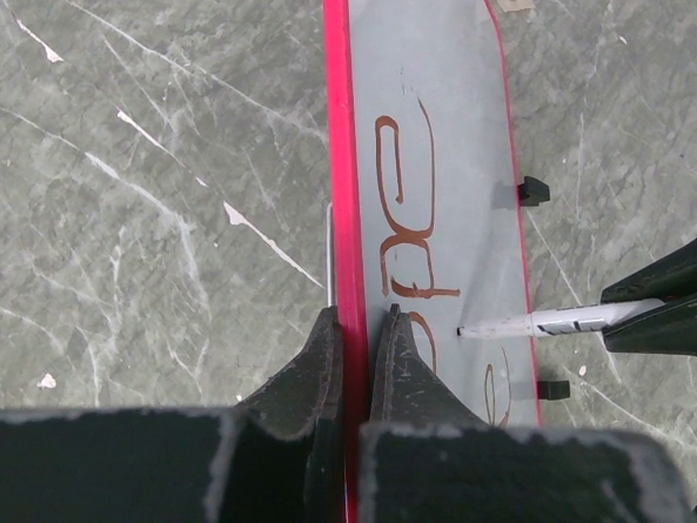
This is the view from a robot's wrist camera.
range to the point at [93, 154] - 40.8 cm
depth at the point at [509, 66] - 42.1 cm
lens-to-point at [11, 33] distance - 42.3 cm
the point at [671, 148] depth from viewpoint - 41.1 cm
